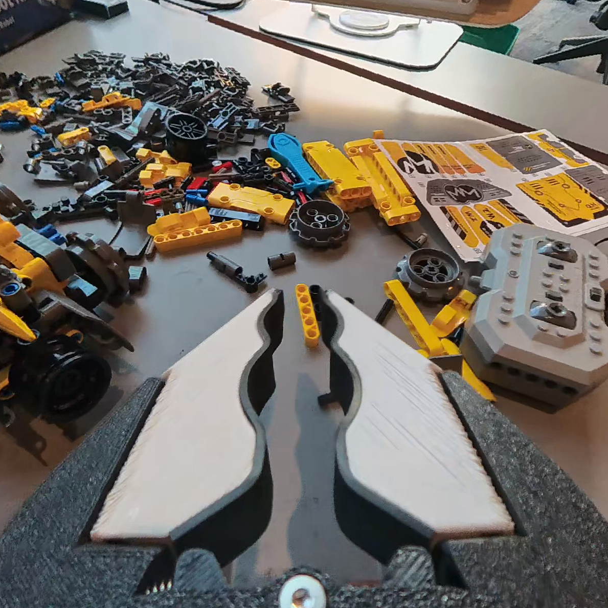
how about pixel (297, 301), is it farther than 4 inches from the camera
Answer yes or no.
yes
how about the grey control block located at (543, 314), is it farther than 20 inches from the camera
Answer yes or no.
no
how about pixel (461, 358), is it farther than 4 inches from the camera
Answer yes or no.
yes
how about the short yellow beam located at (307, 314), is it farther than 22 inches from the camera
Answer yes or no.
no
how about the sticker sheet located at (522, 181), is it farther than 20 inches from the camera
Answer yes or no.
no
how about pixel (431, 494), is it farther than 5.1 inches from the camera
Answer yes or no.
no
